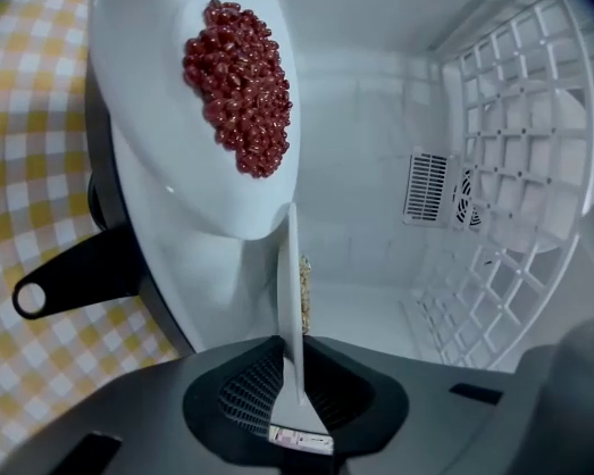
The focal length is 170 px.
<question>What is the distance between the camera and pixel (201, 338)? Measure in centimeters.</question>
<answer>Around 6.7 centimetres.</answer>
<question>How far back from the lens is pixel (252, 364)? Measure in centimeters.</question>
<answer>6.8 centimetres or so.</answer>
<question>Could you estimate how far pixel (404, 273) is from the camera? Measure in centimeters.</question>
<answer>I'd estimate 24.8 centimetres.</answer>
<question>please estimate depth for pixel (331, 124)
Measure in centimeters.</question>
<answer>Depth: 19.0 centimetres.</answer>
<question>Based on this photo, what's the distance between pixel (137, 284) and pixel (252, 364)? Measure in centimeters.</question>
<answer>That's roughly 6.2 centimetres.</answer>
